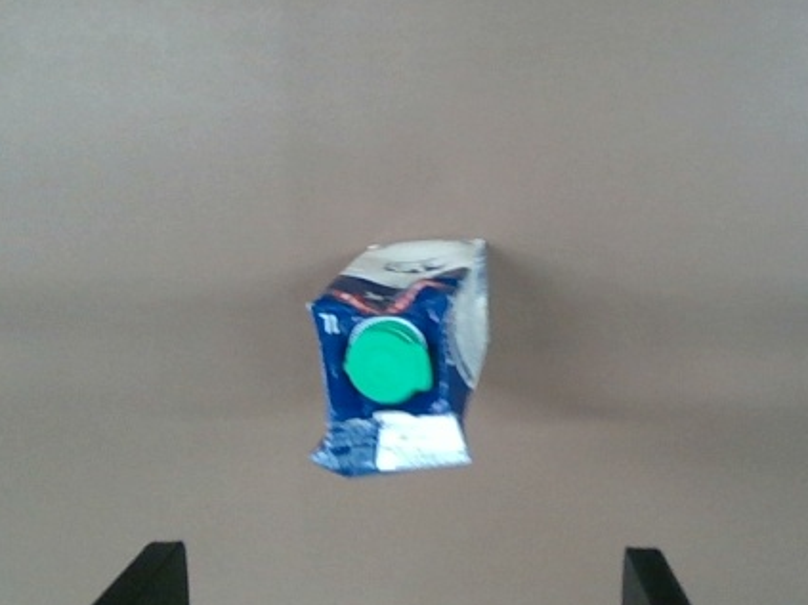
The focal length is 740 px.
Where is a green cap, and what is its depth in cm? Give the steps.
Position in the image: (386, 365)
Edge pixels: (367, 320), (406, 397)
Span in the image = √((406 − 367)² + (397 − 320)²) = 86 px
Real span ≈ 3.5 cm
Distance from the camera = focal length × real span / span in the image = 740 × 3.5 / 86 = 30.1 cm
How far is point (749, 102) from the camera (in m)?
0.45
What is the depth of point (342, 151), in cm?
47.2
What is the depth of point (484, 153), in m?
0.47
